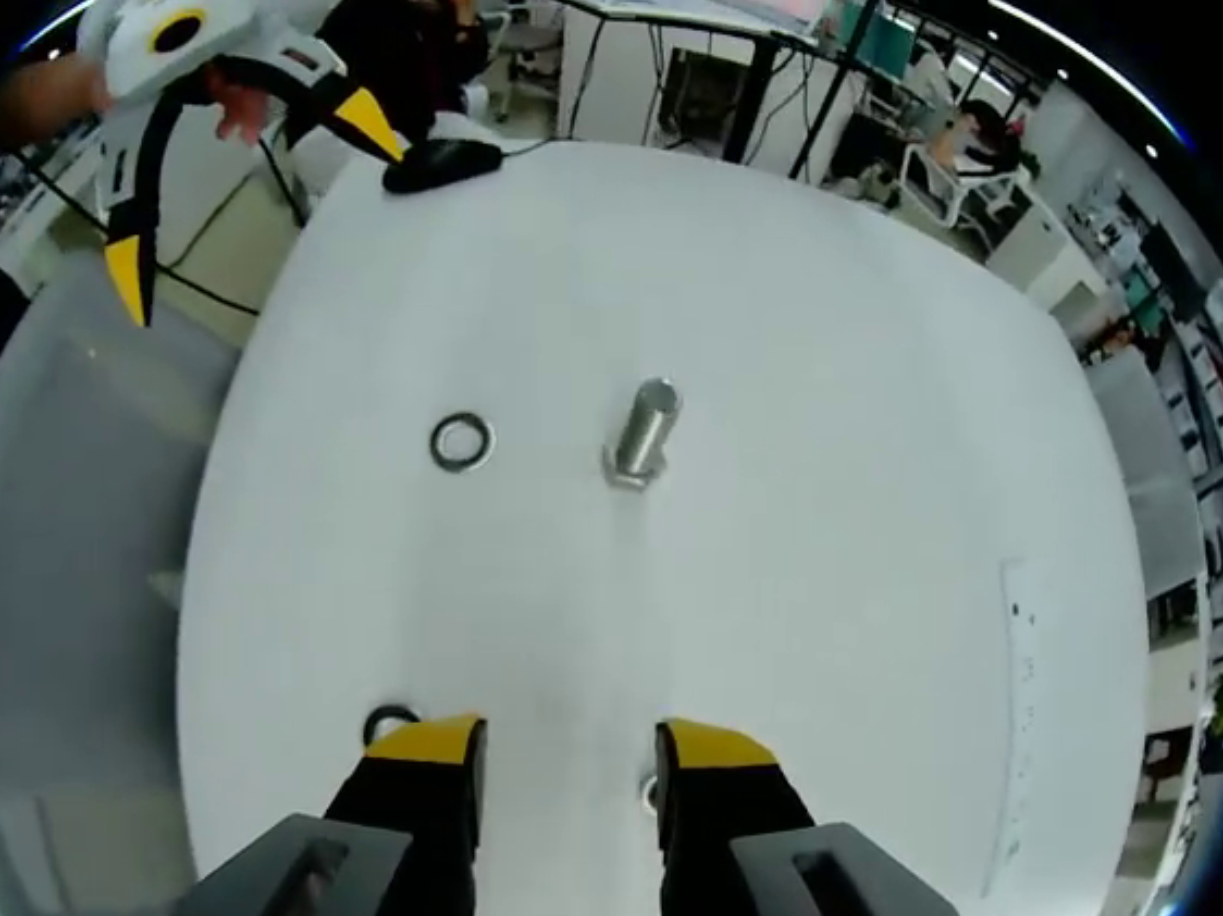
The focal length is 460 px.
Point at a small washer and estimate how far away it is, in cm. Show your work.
Position in the image: (464, 421)
Endpoints: (437, 465), (482, 420)
Size in pixels = sqrt((482 - 437)**2 + (465 - 420)**2) = 64 px
True size ~ 3.4 cm
Distance from the camera = focal length * true size / size in pixels = 460 * 3.4 / 64 = 24.4 cm
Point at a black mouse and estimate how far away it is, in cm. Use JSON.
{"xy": [436, 164], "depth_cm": 30.0}
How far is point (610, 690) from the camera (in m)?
0.204
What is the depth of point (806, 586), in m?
0.223
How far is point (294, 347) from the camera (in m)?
0.258
